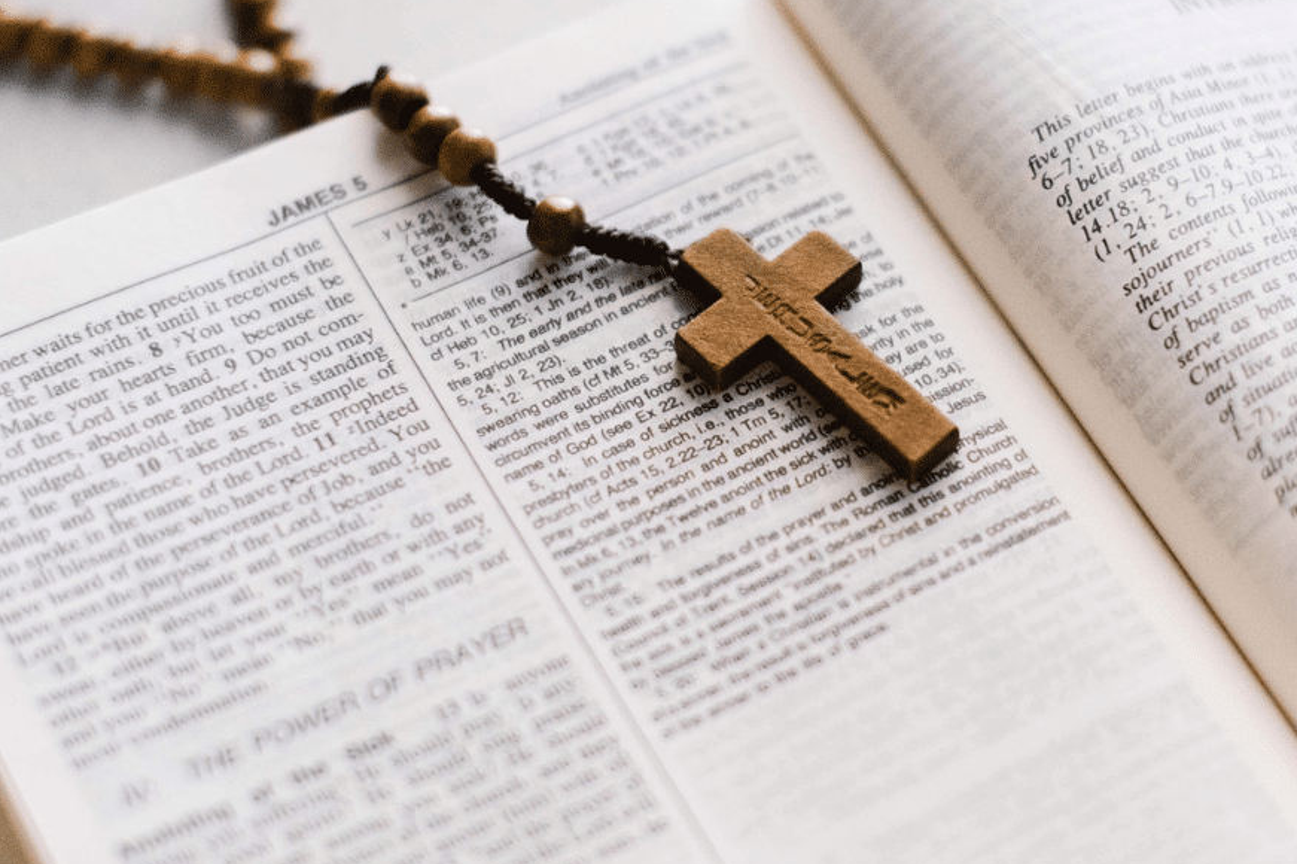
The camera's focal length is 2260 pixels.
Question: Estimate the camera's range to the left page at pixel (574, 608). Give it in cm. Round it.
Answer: 24

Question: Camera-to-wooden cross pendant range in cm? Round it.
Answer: 25

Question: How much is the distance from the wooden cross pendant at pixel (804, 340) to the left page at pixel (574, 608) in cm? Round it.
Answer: 4

